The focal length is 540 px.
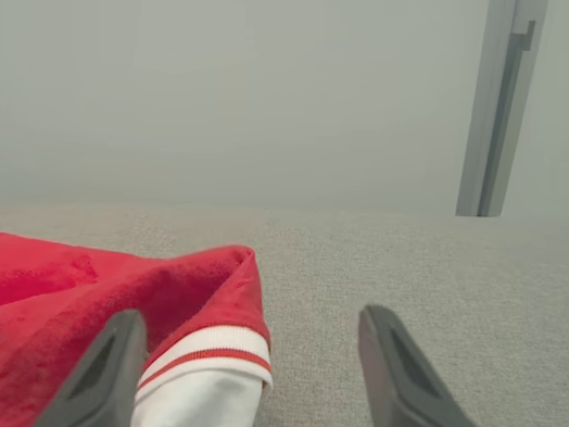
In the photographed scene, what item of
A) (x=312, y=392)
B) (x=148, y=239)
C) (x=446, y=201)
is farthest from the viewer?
(x=446, y=201)

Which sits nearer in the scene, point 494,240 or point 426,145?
point 494,240

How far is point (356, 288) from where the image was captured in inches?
14.25

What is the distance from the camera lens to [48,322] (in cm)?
20.3

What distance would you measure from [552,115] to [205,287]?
67.0 cm

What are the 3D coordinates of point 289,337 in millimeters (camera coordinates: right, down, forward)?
(2, 72, 306)

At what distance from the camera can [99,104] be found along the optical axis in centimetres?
80.1

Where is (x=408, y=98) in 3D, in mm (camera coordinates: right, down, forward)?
(164, -151, 753)

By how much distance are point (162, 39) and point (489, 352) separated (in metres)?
0.621

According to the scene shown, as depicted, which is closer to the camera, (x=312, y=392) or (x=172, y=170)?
(x=312, y=392)

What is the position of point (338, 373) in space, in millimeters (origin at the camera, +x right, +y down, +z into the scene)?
(28, 85, 279)

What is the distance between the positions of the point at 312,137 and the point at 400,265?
417mm

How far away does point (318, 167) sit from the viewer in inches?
31.61

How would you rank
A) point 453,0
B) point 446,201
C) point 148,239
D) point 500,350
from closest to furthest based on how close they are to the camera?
point 500,350 → point 148,239 → point 453,0 → point 446,201

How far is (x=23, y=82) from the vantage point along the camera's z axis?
0.800 m

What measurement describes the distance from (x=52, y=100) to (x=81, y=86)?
0.055 m

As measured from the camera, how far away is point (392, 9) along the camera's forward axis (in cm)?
71.4

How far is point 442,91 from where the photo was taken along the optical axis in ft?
2.446

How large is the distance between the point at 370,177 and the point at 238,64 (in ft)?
0.805

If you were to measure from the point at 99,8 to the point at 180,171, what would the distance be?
0.247 m

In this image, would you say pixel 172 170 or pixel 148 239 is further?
pixel 172 170

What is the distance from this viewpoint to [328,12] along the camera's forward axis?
72.3cm

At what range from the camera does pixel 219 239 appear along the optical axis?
428 mm
